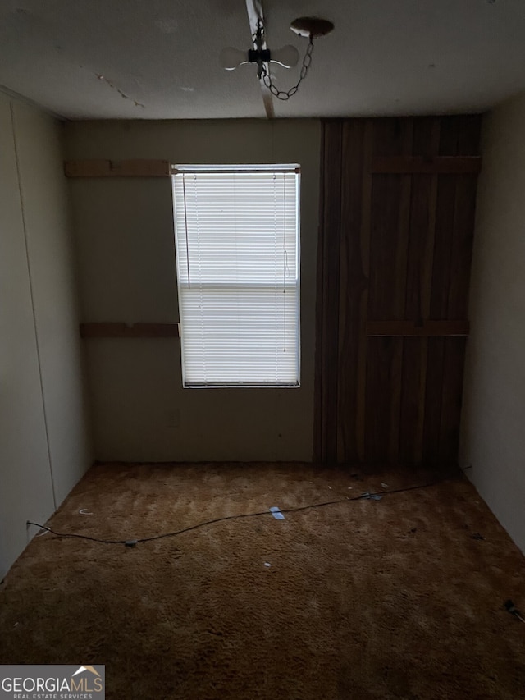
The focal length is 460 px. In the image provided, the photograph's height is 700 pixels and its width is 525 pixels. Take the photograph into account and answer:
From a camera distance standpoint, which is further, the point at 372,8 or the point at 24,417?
the point at 24,417

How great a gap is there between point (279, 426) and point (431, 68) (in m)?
2.44

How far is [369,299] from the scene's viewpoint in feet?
10.8

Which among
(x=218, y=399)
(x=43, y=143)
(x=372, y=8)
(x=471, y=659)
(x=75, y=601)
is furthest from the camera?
(x=218, y=399)

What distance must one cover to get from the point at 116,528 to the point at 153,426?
92 cm

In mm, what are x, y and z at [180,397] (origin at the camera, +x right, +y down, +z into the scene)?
(-620, 361, 3498)

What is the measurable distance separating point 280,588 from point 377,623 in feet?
1.58

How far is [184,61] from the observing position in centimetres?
204

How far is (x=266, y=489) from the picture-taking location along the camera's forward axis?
3.20m

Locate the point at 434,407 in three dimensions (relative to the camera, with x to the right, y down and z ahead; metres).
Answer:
(1.28, 0.43, 3.42)

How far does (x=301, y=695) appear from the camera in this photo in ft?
5.69

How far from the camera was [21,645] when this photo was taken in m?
1.94

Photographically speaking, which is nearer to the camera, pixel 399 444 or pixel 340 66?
pixel 340 66

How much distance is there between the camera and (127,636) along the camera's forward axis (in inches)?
78.7

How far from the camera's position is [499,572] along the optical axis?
7.73 feet

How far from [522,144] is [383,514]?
2.30 meters

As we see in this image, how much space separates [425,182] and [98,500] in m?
3.06

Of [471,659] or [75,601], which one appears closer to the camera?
[471,659]

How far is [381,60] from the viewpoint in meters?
2.05

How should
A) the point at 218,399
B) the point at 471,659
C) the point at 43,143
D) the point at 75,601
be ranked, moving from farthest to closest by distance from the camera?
the point at 218,399, the point at 43,143, the point at 75,601, the point at 471,659

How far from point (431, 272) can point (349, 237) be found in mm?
629

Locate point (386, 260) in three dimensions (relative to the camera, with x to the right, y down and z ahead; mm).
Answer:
(872, -628, 3232)

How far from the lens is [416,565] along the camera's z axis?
243 cm
